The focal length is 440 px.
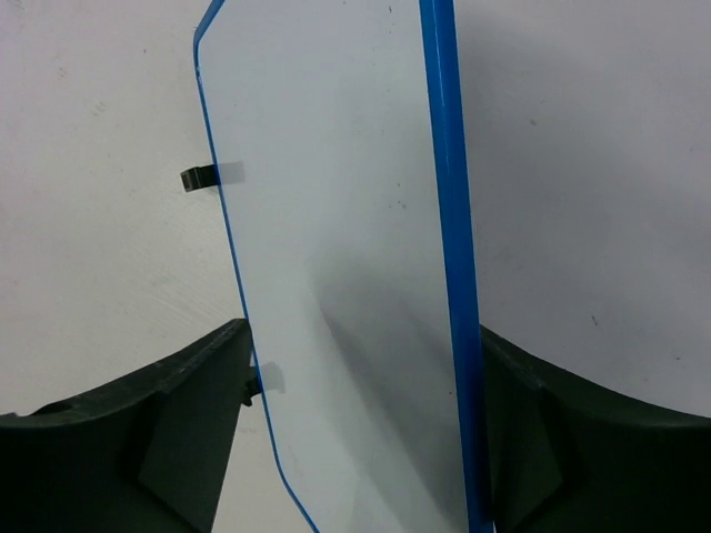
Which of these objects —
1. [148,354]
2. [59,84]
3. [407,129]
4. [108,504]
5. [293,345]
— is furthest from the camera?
[148,354]

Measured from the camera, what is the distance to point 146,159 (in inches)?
12.04

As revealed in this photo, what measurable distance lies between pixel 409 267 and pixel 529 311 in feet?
0.523

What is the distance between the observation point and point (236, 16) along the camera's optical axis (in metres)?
0.213

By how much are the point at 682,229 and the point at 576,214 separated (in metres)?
0.054

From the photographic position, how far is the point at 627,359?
0.258 meters

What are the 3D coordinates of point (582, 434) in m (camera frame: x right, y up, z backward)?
(0.034, -0.025, -0.064)

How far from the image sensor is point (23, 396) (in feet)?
1.320

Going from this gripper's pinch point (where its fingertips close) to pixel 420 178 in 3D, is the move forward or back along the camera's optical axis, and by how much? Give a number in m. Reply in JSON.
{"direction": "back", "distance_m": 0.025}

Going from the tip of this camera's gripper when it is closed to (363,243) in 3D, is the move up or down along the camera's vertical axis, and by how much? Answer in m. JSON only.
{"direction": "up", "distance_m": 0.026}

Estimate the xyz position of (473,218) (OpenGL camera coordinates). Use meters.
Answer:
(0.072, 0.028, -0.260)

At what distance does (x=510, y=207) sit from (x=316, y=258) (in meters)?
0.127

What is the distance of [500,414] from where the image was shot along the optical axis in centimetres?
10.1

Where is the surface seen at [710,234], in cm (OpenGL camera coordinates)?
(19.1, 1.6, -23.1)

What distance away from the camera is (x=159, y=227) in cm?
31.7

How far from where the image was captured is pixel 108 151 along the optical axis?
12.28 inches

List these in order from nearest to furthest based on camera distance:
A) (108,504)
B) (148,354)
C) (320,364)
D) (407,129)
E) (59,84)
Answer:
(108,504), (407,129), (320,364), (59,84), (148,354)

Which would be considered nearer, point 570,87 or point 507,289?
point 570,87

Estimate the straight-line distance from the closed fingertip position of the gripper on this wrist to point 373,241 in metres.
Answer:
0.029

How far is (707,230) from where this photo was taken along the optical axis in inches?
9.10

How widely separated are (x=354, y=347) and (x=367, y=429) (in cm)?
3.8

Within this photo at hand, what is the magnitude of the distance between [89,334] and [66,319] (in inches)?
0.97

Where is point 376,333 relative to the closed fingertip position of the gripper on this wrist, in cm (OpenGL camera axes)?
(1.1, -0.7, -1.5)

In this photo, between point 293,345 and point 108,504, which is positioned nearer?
point 108,504

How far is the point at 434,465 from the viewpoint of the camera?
14.7 centimetres

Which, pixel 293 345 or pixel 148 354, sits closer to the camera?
pixel 293 345

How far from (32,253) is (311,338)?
0.927 feet
